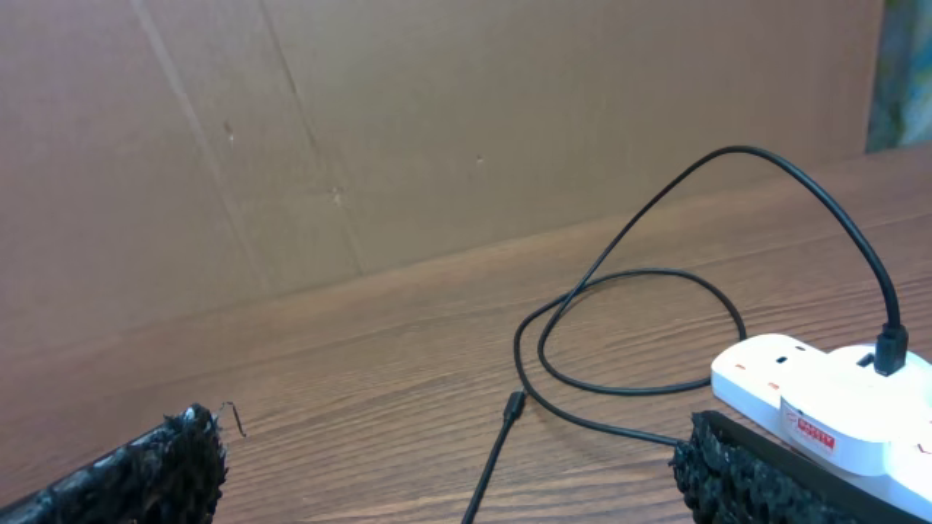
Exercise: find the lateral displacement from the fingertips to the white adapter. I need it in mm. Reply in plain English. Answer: Best guess: 184 mm to the right.
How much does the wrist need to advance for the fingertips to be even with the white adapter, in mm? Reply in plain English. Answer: 101 mm ahead.
